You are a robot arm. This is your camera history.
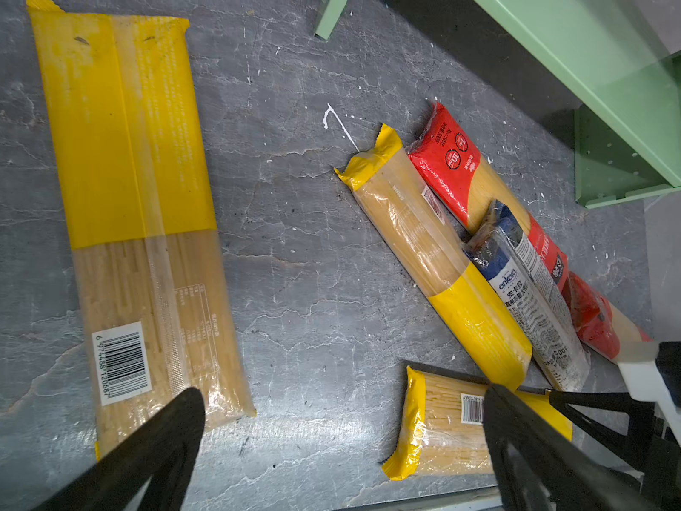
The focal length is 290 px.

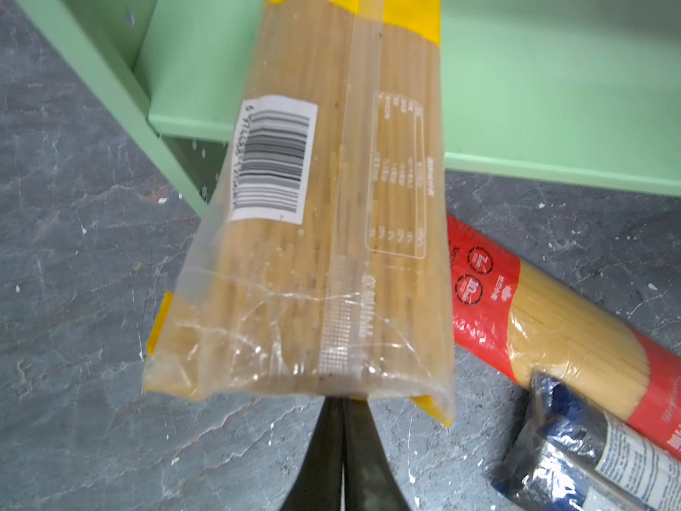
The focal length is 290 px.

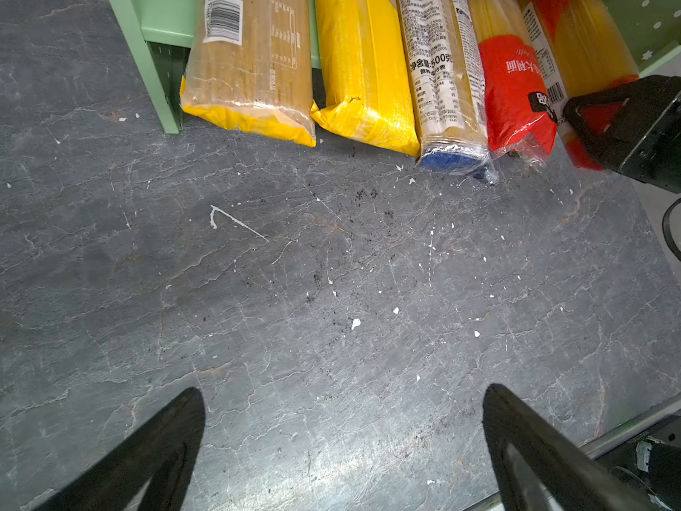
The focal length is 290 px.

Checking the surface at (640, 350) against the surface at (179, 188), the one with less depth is the surface at (179, 188).
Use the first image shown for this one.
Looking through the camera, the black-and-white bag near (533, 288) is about thirty-three centimetres away.
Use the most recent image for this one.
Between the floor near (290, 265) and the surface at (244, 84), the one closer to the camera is the surface at (244, 84).
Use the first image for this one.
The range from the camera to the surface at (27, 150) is eighteen centimetres.
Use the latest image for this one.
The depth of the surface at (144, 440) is seven centimetres.
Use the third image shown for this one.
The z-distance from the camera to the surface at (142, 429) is eight centimetres.
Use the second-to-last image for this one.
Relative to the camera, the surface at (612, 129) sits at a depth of fourteen centimetres.
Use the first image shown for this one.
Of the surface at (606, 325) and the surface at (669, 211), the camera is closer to the surface at (606, 325).
